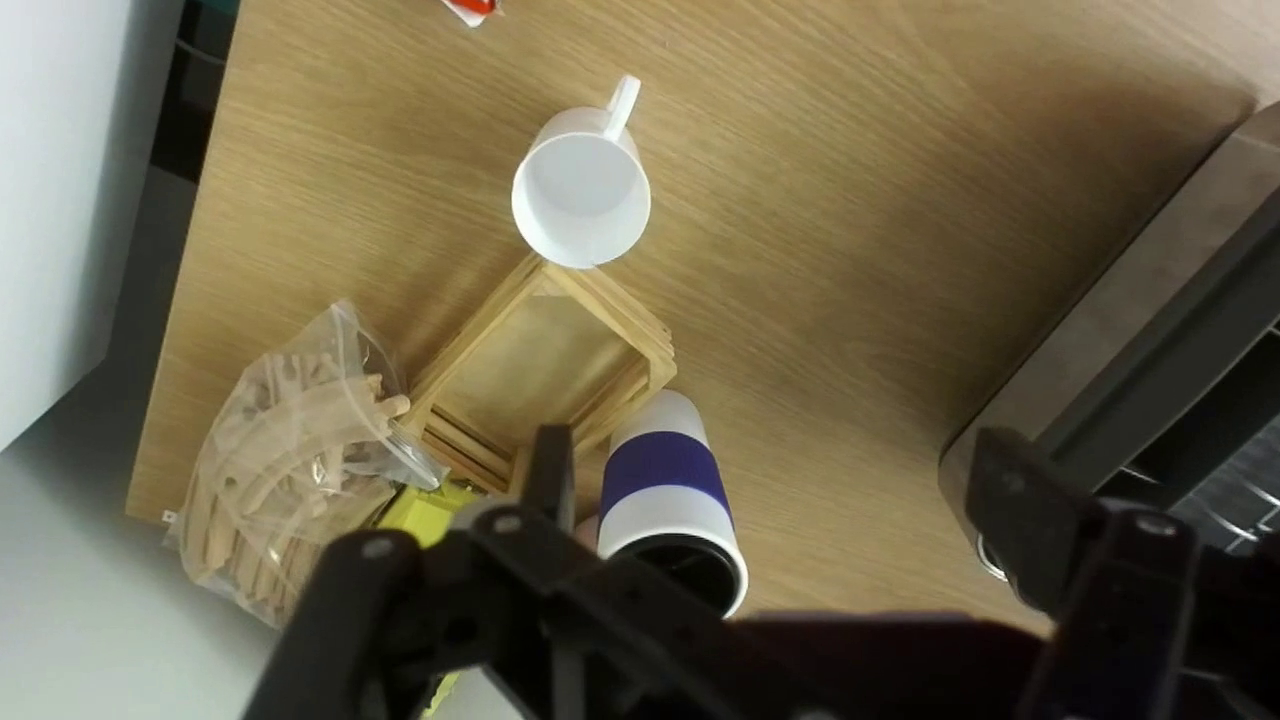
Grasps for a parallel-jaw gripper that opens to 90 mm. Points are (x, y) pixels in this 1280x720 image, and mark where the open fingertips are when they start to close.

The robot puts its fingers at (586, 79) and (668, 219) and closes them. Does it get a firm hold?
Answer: Yes

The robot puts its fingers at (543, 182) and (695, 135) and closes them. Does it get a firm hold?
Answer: No

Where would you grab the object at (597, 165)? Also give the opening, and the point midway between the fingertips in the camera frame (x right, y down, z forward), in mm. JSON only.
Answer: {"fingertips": [[548, 105], [643, 241]], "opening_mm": 90, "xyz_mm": [-23, -102, 401]}

